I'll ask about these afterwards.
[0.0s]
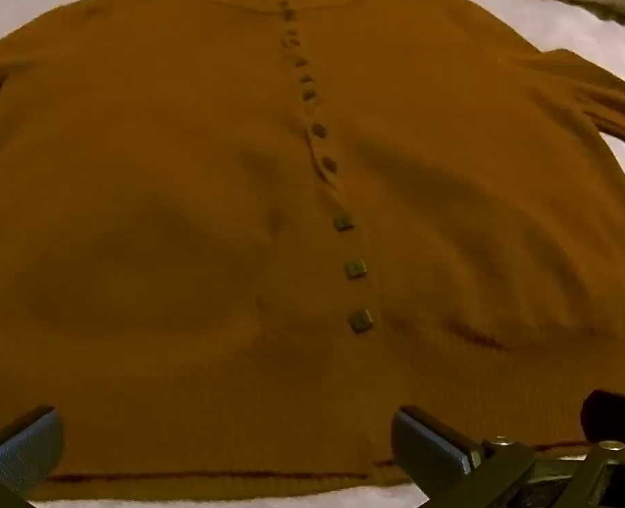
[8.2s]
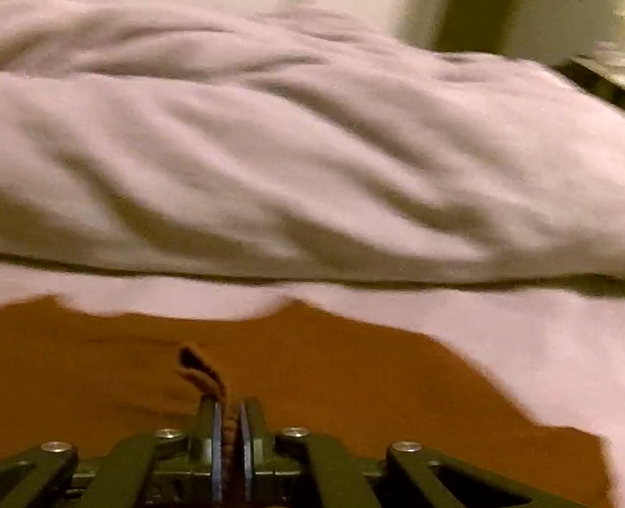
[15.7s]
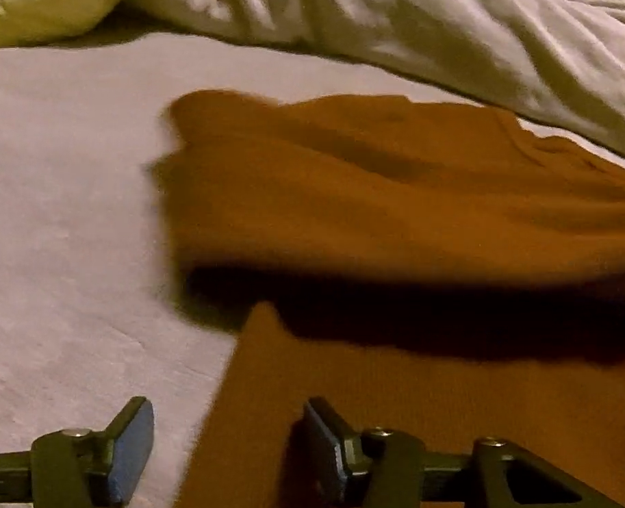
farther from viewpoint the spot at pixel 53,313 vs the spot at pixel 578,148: spot at pixel 578,148
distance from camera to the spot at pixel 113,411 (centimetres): 15.5
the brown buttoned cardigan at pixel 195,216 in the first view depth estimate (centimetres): 27.8
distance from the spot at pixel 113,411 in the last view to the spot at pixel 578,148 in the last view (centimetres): 40.6
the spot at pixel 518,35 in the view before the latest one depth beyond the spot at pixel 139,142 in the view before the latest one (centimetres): 244.4
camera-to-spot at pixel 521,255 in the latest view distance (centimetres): 21.1
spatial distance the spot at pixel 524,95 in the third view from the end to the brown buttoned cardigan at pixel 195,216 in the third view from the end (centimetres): 30.1
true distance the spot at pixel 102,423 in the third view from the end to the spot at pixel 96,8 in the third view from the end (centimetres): 41.1
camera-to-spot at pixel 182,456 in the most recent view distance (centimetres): 14.9
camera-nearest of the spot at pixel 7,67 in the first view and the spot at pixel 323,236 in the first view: spot at pixel 323,236 in the first view
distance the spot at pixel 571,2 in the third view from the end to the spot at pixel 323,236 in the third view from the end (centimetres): 61.5
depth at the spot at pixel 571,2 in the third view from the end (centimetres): 60.5
